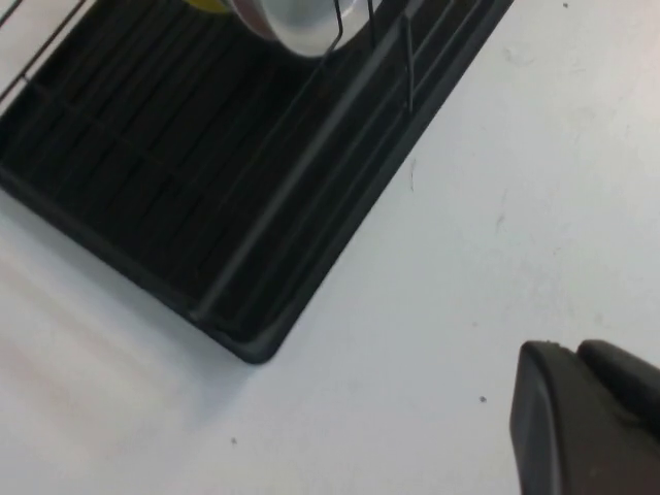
Prompt: Camera-to-point at (423, 254) range? Round it. Reply in plain English.
Response: The depth is 18 inches.

Prompt: Please verify whether the lens is less than 11 inches from the point at (362, 32).
Response: no

Prompt: How far are the point at (362, 32) and the point at (595, 309) from each other? Round it. Reply in plain English.
Response: My estimate is 11 inches.

Prompt: what is the distance from camera to the point at (157, 172) minus the distance to the point at (595, 309)
Round it. Reply in plain English.
Response: 4 inches behind.

Prompt: depth of the point at (196, 177)
Round it. Reply in plain English.
Response: I'd say 20 inches.

Prompt: What's the z-distance of the point at (128, 234) from the camera? Round it. Reply in plain English.
Response: Depth: 20 inches.

